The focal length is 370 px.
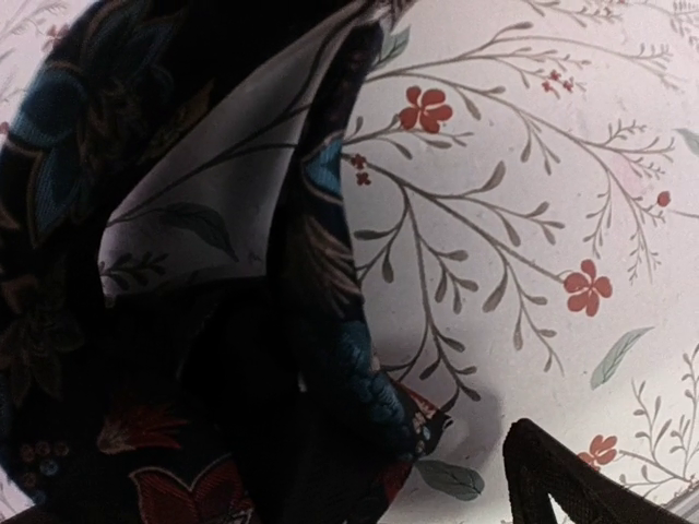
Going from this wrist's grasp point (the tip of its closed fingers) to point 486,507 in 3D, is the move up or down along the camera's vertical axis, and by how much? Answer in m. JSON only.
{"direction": "down", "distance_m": 0.033}

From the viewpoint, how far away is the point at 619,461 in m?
0.10

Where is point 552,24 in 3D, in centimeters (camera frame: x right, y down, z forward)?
(7.0, -7.9, 9.7)

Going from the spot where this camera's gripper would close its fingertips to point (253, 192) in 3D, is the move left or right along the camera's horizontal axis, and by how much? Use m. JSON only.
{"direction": "left", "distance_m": 0.026}

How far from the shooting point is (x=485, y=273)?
9.9 cm

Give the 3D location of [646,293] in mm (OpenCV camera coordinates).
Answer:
(102, 12, 98)

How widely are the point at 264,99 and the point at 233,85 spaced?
0.033 feet

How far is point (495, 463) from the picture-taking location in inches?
3.94

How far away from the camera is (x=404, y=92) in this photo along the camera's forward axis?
9.8 cm

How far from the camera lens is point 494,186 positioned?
98mm

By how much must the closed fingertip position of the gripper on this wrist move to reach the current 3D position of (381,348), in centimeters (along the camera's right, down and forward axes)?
(0.9, -2.7, 0.6)

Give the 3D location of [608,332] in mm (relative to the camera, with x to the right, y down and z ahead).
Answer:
(85, 25, 99)

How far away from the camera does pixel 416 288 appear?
0.326 feet

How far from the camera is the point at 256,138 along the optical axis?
99mm

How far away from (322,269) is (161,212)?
69mm

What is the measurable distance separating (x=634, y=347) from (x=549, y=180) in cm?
6.6

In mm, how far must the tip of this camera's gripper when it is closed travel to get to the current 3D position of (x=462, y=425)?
35

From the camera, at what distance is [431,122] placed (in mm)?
98

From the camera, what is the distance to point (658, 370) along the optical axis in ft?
0.32

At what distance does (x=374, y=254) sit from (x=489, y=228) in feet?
0.11
